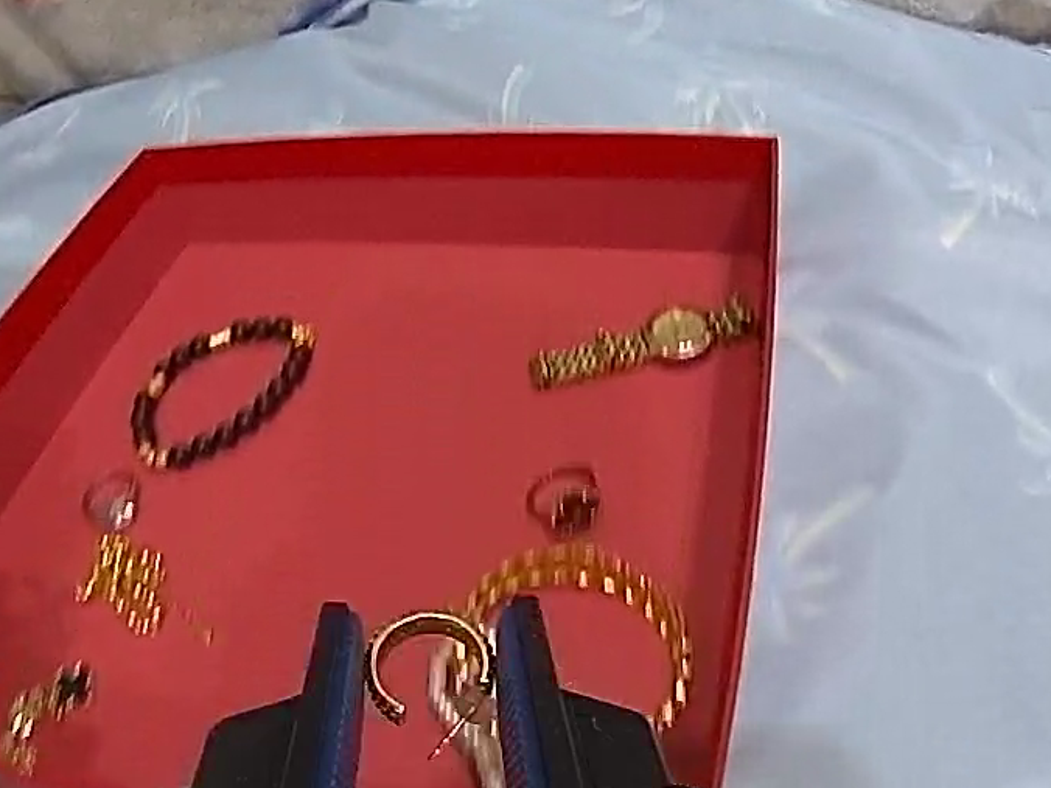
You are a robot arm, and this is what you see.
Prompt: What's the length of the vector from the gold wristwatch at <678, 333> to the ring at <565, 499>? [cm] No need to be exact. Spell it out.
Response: Seven centimetres.

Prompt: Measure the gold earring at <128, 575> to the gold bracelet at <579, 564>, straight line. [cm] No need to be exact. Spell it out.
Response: Thirteen centimetres.

